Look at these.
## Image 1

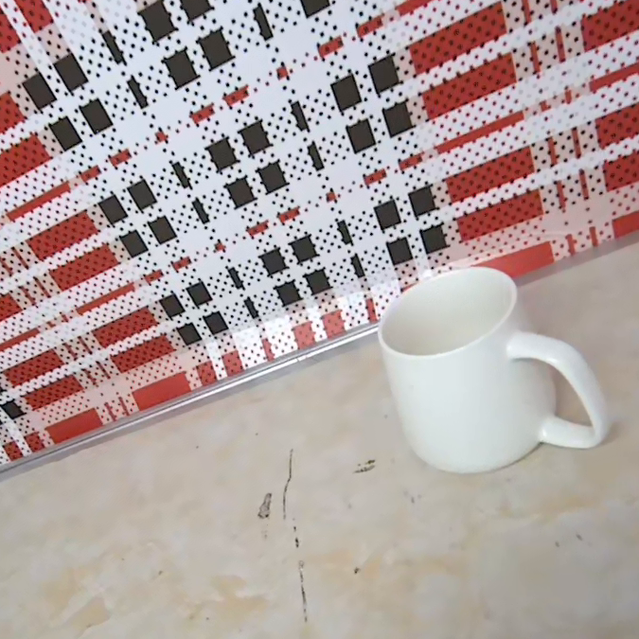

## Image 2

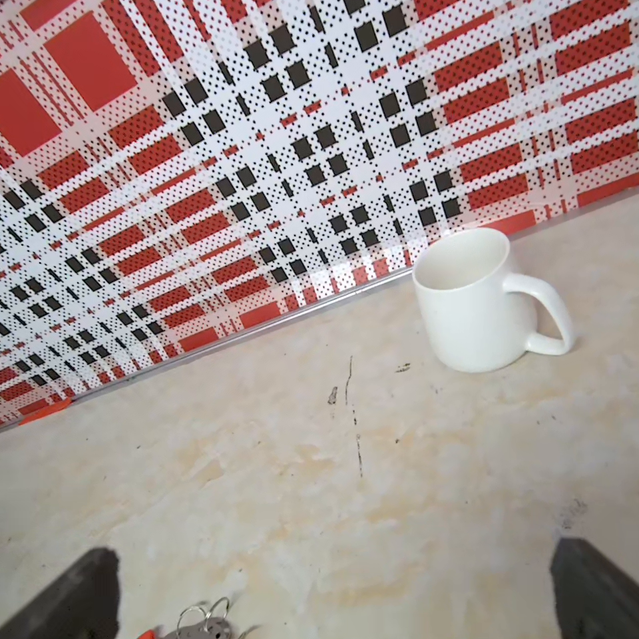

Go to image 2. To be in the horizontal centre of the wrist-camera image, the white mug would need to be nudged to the left.
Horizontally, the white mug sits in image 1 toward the right.
